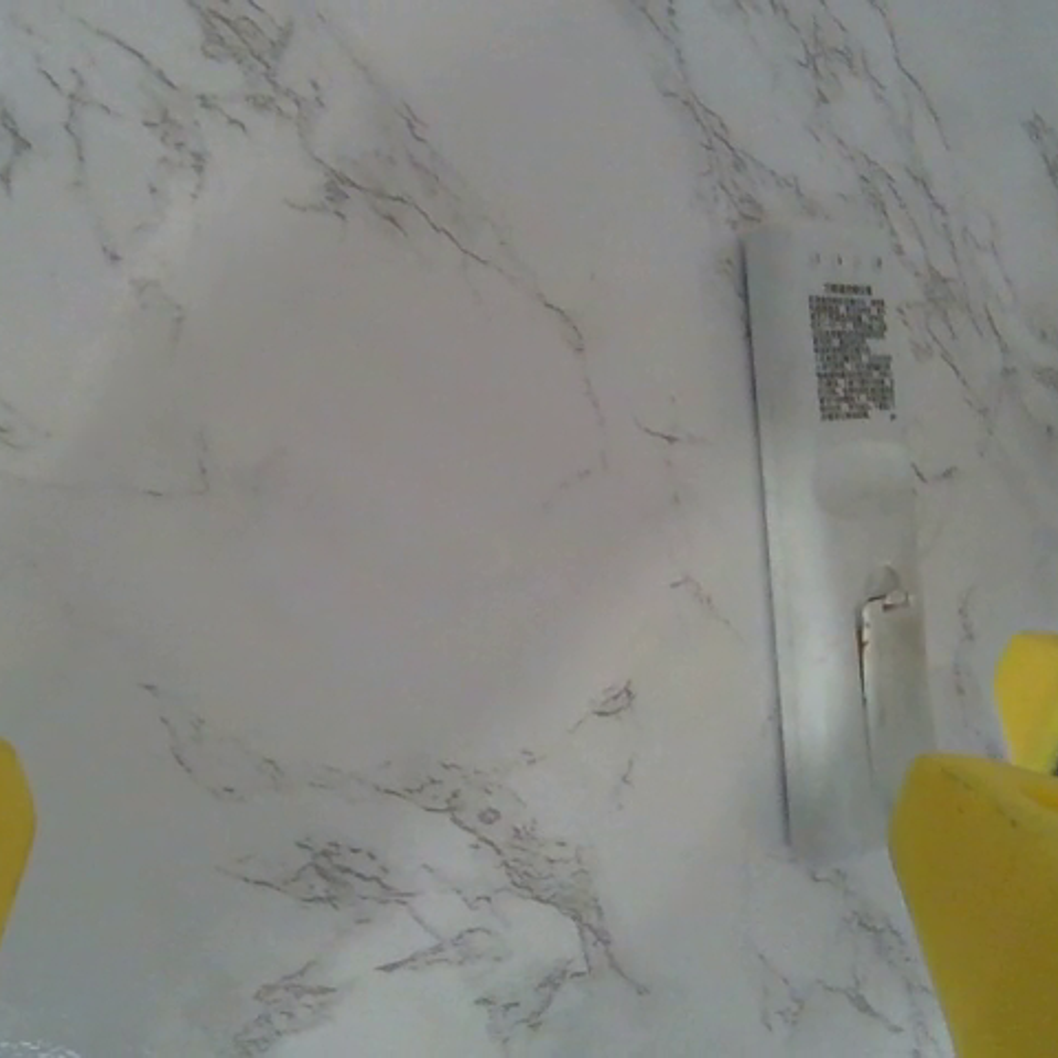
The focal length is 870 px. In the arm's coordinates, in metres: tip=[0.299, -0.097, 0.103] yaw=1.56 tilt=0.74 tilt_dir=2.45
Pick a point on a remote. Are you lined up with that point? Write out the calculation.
Remote: pixel (834, 554)
Spot straight below the gripper: (235, 680)
Error right in the image ≈ 0.157 m
Error up in the image ≈ 0.028 m
Image right, in the arm's axes = (cos(yaw), sin(yaw)) = (cos(1.56), sin(1.56)) = (0.011, 1.000)
Image up, in the arm's axes = (-sin(yaw), cos(yaw)) = (-1.000, 0.011)
Move = error right · image right + error up · image up = 0.157 · (0.011, 1.000) + 0.028 · (-1.000, 0.011) = (-0.026, 0.157) m
New position = tip + move = (0.299, -0.097) + (-0.026, 0.157) = (0.273, 0.060) m
Length of the move = √((-0.026)² + 0.157²) = 0.159 m
Lined up (within 0.02 m)? 0.159 ≥ 0.02, so no
